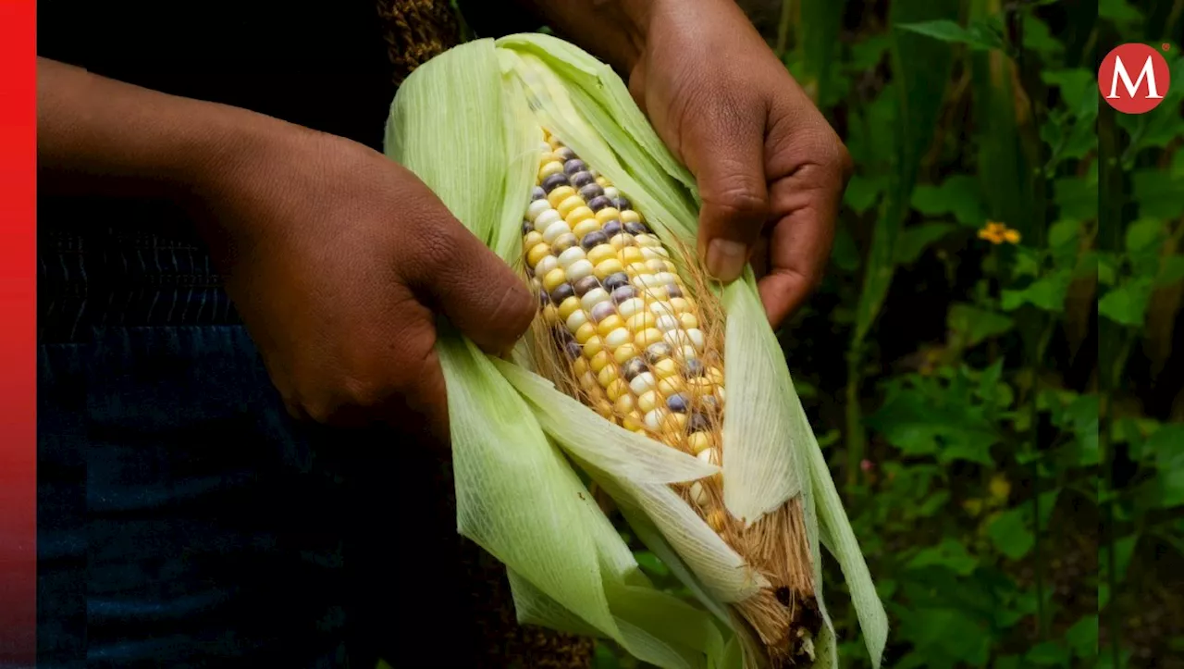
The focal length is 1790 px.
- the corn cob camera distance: 57.6 cm
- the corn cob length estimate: 19.0 cm
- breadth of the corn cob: 5.4 cm
